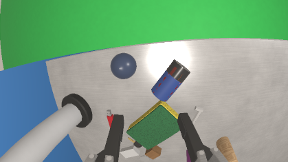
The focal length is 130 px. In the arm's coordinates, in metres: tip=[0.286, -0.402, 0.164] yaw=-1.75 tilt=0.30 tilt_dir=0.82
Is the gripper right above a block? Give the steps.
Block: at (153, 152)
Going straight down, the gripper lands at: (158, 91)
Gap right in the picture ≈ 0.002 m
Gap up in the picture ≈ -0.138 m
Picture right, in the arm's axes = (cos(yaw), sin(yaw)) = (cos(-1.75), sin(-1.75)) = (-0.178, -0.984)
Picture up, in the arm's axes = (-sin(yaw), cos(yaw)) = (0.984, -0.178)
Move = gap right × picture right + gap up × picture up = 0.002 × (-0.178, -0.984) + (-0.138) × (0.984, -0.178) = (-0.136, 0.023) m
Goal = tip + move = (0.286, -0.402) + (-0.136, 0.023) = (0.150, -0.379) m
Distance to move = √((-0.136)² + 0.023²) = 0.138 m
Lined up (within 0.02 m)? 0.138 ≥ 0.02, so no
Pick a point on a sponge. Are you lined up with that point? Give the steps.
Sponge: at (154, 125)
Going straight down, the gripper lands at: (158, 91)
Gap right in the picture ≈ 0.000 m
Gap up in the picture ≈ -0.055 m
Picture right, in the arm's axes = (cos(yaw), sin(yaw)) = (cos(-1.75), sin(-1.75)) = (-0.178, -0.984)
Picture up, in the arm's axes = (-sin(yaw), cos(yaw)) = (0.984, -0.178)
Move = gap right × picture right + gap up × picture up = 0.000 × (-0.178, -0.984) + (-0.055) × (0.984, -0.178) = (-0.054, 0.010) m
Goal = tip + move = (0.286, -0.402) + (-0.054, 0.010) = (0.232, -0.392) m
Distance to move = √((-0.054)² + 0.010²) = 0.055 m
Lined up (within 0.02 m)? 0.055 ≥ 0.02, so no
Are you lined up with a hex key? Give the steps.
Hex key: at (197, 113)
Going straight down, the gripper lands at: (158, 91)
Gap right in the picture ≈ 0.076 m
Gap up in the picture ≈ -0.037 m
Picture right, in the arm's axes = (cos(yaw), sin(yaw)) = (cos(-1.75), sin(-1.75)) = (-0.178, -0.984)
Picture up, in the arm's axes = (-sin(yaw), cos(yaw)) = (0.984, -0.178)
Move = gap right × picture right + gap up × picture up = 0.076 × (-0.178, -0.984) + (-0.037) × (0.984, -0.178) = (-0.050, -0.068) m
Goal = tip + move = (0.286, -0.402) + (-0.050, -0.068) = (0.236, -0.470) m
Distance to move = √((-0.050)² + (-0.068)²) = 0.084 m
Lined up (within 0.02 m)? 0.084 ≥ 0.02, so no
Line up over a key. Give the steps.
Key: at (135, 143)
Going straight down, the gripper lands at: (158, 91)
Gap right in the picture ≈ -0.046 m
Gap up in the picture ≈ -0.135 m
Picture right, in the arm's axes = (cos(yaw), sin(yaw)) = (cos(-1.75), sin(-1.75)) = (-0.178, -0.984)
Picture up, in the arm's axes = (-sin(yaw), cos(yaw)) = (0.984, -0.178)
Move = gap right × picture right + gap up × picture up = -0.046 × (-0.178, -0.984) + (-0.135) × (0.984, -0.178) = (-0.125, 0.069) m
Goal = tip + move = (0.286, -0.402) + (-0.125, 0.069) = (0.161, -0.333) m
Distance to move = √((-0.125)² + 0.069²) = 0.143 m
Lined up already (within 0.02 m)? 0.143 ≥ 0.02, so no
